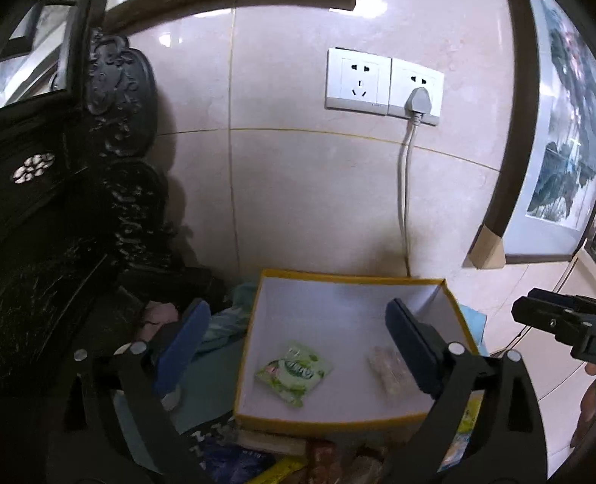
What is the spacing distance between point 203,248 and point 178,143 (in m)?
0.20

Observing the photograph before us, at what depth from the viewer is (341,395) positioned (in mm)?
300

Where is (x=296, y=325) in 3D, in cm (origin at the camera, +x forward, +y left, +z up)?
(40.5, 0.3, -15.2)

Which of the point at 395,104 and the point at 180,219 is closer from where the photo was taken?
the point at 395,104

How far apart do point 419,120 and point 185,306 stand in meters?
0.48

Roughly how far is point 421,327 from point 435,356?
0.056 ft

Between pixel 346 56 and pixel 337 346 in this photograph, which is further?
pixel 337 346

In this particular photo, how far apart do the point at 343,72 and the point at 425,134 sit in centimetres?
15.0

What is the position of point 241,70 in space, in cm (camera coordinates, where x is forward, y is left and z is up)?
(24.1, 7.5, 22.7)

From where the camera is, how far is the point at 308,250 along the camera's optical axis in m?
0.41

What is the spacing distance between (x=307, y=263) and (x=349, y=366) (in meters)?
0.20

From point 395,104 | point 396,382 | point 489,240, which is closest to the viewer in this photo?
point 395,104

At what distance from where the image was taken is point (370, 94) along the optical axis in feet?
0.83

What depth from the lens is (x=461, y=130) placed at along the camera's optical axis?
0.884 ft

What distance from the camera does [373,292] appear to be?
0.37m

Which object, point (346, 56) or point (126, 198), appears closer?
point (346, 56)

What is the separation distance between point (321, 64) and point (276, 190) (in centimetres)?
19.6

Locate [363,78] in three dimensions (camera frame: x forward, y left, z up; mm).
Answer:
(241, -87, 213)

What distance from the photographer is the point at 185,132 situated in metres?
0.29

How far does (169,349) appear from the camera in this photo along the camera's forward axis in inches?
2.85

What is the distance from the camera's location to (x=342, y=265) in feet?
1.39

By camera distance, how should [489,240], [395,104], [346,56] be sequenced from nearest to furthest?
[346,56]
[395,104]
[489,240]

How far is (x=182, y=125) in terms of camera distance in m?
0.28
